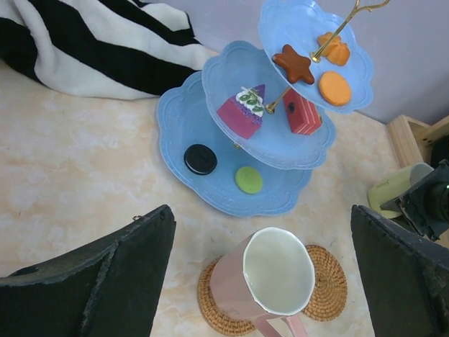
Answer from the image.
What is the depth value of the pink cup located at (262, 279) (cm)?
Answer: about 36.0 cm
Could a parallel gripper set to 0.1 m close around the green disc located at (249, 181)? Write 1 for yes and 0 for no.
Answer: 1
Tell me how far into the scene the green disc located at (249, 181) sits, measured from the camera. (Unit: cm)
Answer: about 46.7 cm
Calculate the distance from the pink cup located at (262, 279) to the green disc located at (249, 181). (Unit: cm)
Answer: about 15.4 cm
